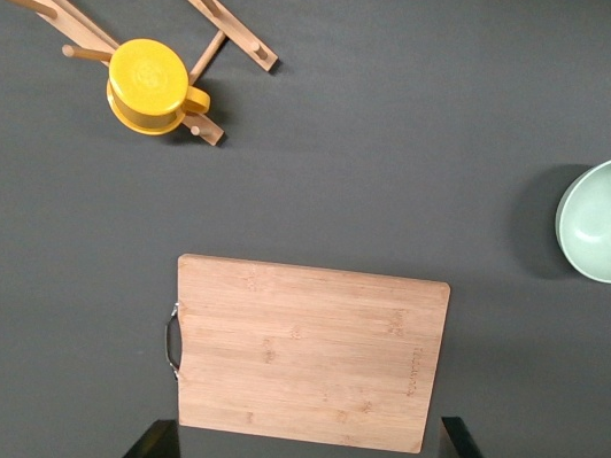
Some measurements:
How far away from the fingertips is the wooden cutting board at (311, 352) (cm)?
approx. 39.9 centimetres
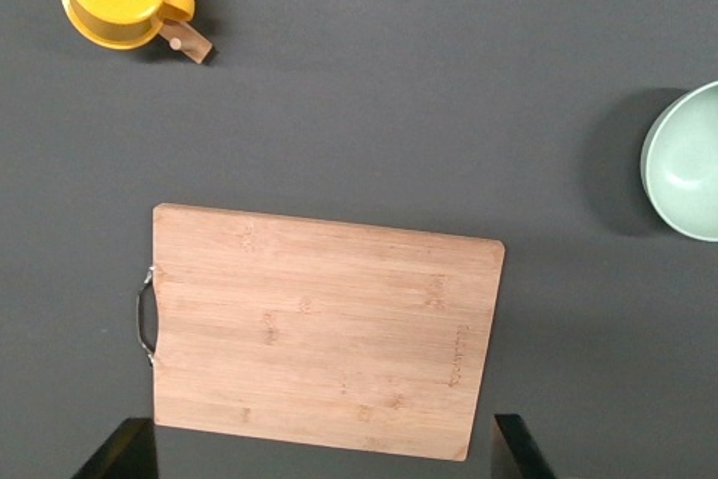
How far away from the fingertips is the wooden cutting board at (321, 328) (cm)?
approx. 39.8 centimetres
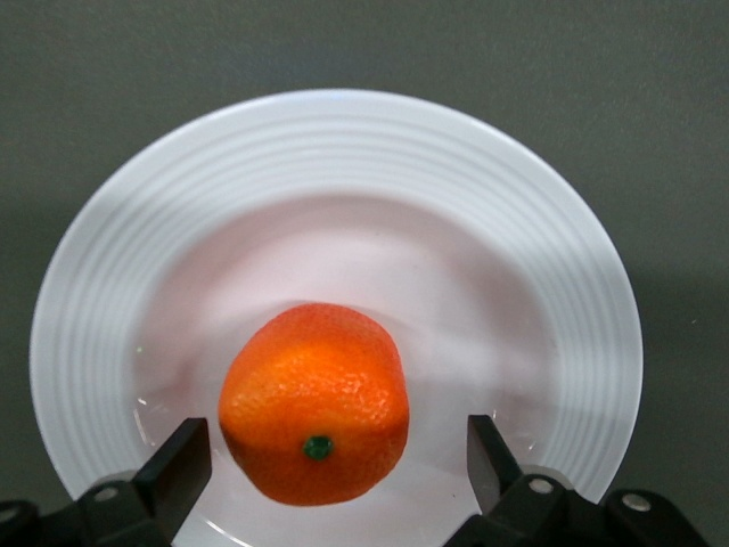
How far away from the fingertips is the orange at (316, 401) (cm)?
approx. 4.1 centimetres
